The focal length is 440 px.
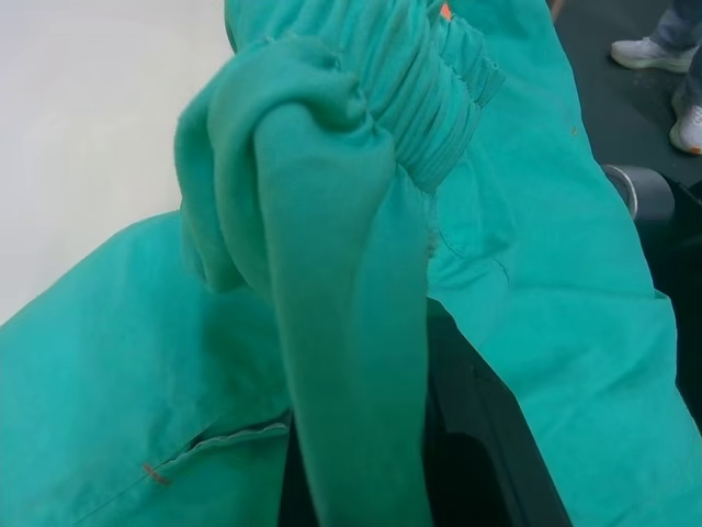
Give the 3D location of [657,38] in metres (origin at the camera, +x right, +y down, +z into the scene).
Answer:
(0.891, -0.662, 1.232)

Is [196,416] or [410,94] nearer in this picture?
[410,94]

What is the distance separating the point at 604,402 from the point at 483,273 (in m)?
0.05

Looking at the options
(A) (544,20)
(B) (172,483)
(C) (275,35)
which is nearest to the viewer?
(C) (275,35)

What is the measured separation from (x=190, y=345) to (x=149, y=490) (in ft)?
0.12

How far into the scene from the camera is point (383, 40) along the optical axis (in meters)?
0.07

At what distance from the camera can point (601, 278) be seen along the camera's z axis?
0.15m

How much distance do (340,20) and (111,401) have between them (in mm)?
109

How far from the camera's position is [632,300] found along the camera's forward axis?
146 mm

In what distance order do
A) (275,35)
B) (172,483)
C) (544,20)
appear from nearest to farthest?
(275,35) < (172,483) < (544,20)

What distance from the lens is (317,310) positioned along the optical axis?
0.203 feet

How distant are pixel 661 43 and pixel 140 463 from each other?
5.337 feet

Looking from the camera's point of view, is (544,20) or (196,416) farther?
(544,20)

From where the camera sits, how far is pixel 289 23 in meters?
0.07

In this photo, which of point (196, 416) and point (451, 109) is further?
point (196, 416)

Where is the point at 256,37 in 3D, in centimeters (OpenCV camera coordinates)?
(-1.5, -3.7, 7.0)

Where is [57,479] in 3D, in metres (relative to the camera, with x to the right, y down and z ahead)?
(-0.074, 0.054, 0.108)

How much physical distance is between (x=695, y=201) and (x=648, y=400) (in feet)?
0.79

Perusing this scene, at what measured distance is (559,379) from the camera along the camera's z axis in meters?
0.12

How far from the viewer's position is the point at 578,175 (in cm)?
16.5

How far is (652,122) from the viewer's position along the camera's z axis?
115.7 cm

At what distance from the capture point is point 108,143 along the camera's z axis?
0.22m
